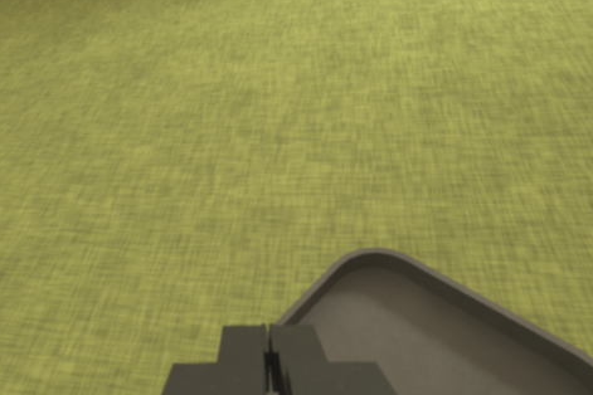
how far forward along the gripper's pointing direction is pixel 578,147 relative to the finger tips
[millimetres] 138 millimetres
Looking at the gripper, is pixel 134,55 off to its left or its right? left
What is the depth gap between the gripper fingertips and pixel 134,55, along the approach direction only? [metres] 0.339 metres
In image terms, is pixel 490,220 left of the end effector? no
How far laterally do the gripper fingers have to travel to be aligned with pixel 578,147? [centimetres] 20.8 centimetres right
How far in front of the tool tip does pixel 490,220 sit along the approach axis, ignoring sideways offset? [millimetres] 104 millimetres
